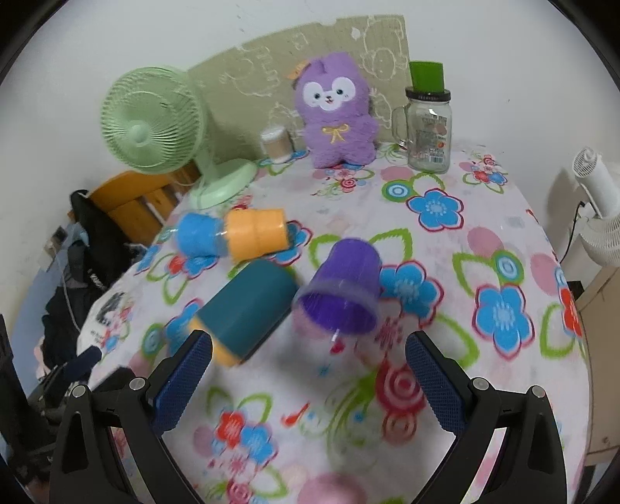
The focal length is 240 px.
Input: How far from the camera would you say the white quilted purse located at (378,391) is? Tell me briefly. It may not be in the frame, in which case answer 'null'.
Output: null
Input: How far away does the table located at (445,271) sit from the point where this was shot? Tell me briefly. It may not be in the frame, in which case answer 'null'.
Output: About 23.0 cm.
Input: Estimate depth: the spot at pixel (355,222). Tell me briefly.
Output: It's roughly 31.1 cm from the lens.
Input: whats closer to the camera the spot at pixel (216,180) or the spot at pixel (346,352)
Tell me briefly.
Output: Should be the spot at pixel (346,352).
